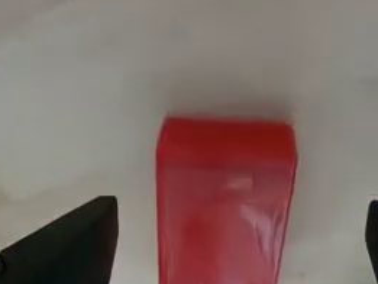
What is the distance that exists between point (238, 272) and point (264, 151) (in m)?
0.036

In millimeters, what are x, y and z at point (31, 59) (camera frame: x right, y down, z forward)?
(-40, -21, 120)

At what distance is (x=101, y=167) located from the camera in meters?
0.136

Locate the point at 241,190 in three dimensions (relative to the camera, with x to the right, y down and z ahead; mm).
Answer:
(13, 12, 113)

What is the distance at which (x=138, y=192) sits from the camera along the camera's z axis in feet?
0.459

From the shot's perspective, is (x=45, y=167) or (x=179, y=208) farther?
(x=45, y=167)

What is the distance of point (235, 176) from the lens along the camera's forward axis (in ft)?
0.366

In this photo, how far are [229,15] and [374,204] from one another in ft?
0.179

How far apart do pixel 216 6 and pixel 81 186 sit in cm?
6.7

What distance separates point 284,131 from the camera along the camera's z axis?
120 mm

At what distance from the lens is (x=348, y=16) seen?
0.353 ft

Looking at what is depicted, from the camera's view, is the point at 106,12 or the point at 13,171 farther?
the point at 13,171

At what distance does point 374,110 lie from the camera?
12.0 centimetres

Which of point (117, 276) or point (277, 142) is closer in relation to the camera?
point (277, 142)

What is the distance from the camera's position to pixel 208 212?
117mm

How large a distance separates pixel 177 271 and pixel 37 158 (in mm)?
52

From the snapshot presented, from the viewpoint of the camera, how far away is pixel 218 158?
111 mm
